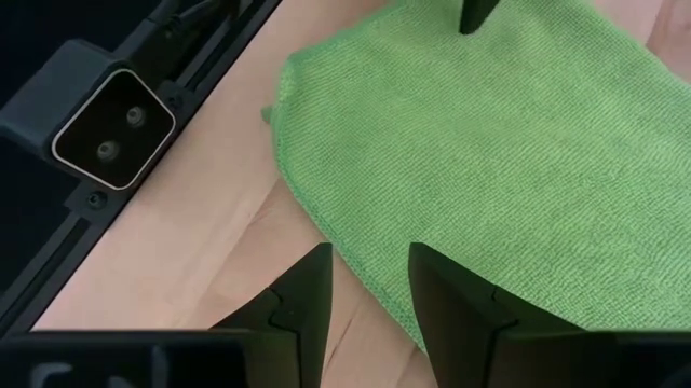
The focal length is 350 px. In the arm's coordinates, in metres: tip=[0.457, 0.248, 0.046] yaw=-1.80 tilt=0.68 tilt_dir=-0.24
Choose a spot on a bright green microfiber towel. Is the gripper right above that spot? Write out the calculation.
Bright green microfiber towel: pixel (488, 144)
Spot straight below the gripper: (364, 273)
Gap right in the image: about 0.063 m
Gap up in the image: about 0.063 m
Image right, in the arm's axes = (cos(yaw), sin(yaw)) = (cos(-1.80), sin(-1.80)) = (-0.227, -0.974)
Image up, in the arm's axes = (-sin(yaw), cos(yaw)) = (0.974, -0.227)
Move = gap right * image right + gap up * image up = 0.063 * (-0.227, -0.974) + 0.063 * (0.974, -0.227) = (0.047, -0.076) m
Target = tip + move = (0.457, 0.248) + (0.047, -0.076) = (0.504, 0.172) m
Length of the move = sqrt(0.047^2 + (-0.076)^2) = 0.089 m
Lined up (within 0.02 m)? 0.089 >= 0.02, so no
